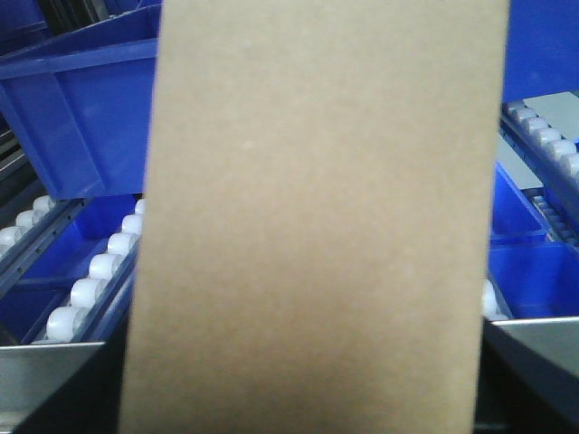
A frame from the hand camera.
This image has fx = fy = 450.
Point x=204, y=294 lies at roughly 73 millimetres from the camera.
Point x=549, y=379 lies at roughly 71 millimetres from the camera.
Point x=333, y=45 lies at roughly 71 millimetres from the camera.
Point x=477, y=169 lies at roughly 72 millimetres from the camera.
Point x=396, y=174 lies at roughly 71 millimetres from the camera.
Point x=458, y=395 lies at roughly 72 millimetres from the camera.
